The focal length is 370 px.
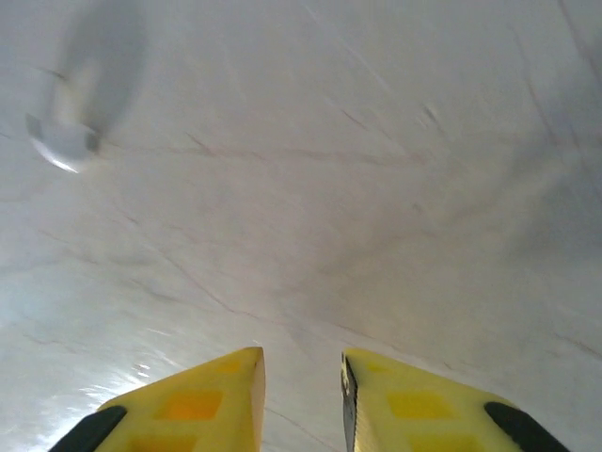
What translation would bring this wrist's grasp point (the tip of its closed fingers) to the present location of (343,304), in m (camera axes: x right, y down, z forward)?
(0.012, -0.013, 0.012)

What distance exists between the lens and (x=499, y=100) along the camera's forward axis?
0.079 metres

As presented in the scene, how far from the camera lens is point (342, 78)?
91mm

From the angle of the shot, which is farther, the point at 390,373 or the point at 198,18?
the point at 198,18

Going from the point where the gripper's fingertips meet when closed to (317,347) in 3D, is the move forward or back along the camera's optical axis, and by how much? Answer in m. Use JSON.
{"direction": "forward", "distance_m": 0.019}

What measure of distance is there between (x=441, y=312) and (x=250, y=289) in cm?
5.6

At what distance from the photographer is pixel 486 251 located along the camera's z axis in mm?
88

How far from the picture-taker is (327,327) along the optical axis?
10.9 cm

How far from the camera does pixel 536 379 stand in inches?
3.54

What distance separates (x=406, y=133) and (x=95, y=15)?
10.2 cm

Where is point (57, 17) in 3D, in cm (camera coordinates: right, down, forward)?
(-7.8, -6.8, 11.9)

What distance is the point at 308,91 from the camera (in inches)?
3.72

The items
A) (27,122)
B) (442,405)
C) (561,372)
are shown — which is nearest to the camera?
(442,405)

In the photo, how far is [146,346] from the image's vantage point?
14.0 centimetres

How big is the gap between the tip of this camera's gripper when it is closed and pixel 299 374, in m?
0.026

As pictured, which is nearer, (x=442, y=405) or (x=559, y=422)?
(x=442, y=405)

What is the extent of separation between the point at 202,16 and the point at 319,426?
0.418 feet

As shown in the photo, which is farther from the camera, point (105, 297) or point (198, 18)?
point (105, 297)

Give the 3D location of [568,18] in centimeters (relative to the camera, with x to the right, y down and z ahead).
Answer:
(5.3, -4.1, 7.2)

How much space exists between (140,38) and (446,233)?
0.338 ft

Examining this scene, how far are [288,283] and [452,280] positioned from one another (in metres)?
0.045

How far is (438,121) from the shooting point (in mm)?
85

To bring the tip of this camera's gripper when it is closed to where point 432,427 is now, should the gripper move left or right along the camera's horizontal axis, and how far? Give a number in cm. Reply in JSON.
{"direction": "right", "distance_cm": 2.0}

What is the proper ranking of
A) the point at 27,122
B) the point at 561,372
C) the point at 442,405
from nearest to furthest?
the point at 442,405 → the point at 561,372 → the point at 27,122

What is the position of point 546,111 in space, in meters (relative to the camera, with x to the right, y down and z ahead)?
(0.052, -0.024, 0.077)

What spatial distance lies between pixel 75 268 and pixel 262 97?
10.4 cm

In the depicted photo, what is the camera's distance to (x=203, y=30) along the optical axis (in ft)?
0.333
